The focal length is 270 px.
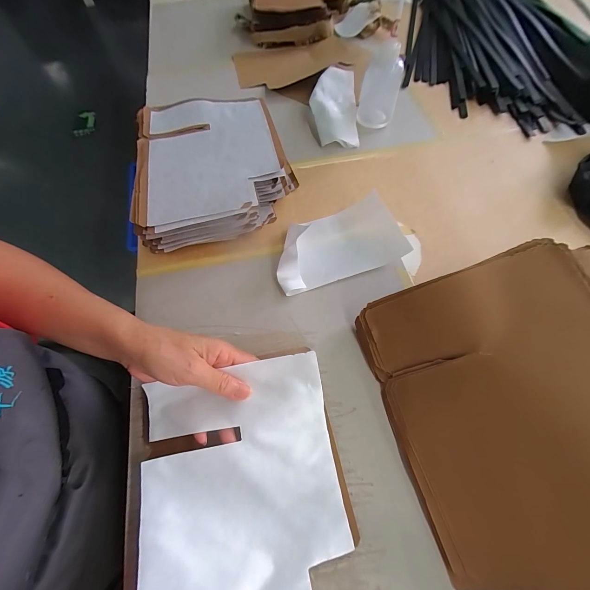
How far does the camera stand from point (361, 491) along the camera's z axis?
0.267 m

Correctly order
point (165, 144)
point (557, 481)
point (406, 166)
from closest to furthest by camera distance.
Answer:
point (557, 481)
point (165, 144)
point (406, 166)

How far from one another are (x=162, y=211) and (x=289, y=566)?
392 millimetres

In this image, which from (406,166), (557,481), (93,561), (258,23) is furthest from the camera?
(258,23)

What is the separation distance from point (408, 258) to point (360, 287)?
79mm

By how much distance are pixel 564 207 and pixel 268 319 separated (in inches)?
18.75

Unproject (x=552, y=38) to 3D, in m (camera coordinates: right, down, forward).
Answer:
(0.566, -0.564, 0.622)

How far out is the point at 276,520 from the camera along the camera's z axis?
0.243 metres

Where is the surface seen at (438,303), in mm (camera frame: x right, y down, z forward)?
(146, 9, 279)

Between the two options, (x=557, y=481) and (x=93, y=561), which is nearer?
(x=557, y=481)

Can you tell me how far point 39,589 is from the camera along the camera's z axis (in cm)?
21.6

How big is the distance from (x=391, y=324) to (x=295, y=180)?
28.3 cm

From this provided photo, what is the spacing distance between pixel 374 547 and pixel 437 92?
2.455 feet

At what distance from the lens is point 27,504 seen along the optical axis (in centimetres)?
19.3

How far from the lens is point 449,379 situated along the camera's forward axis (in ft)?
0.873

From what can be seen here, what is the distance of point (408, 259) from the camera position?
376mm

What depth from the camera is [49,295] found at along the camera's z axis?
262 millimetres

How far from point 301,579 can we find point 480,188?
552mm

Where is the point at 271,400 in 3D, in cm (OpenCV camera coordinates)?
(-2.4, 10.6, 27.2)

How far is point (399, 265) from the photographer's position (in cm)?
37.9

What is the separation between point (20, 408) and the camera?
0.210 metres

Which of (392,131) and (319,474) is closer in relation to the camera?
(319,474)

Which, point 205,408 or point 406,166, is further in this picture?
point 406,166
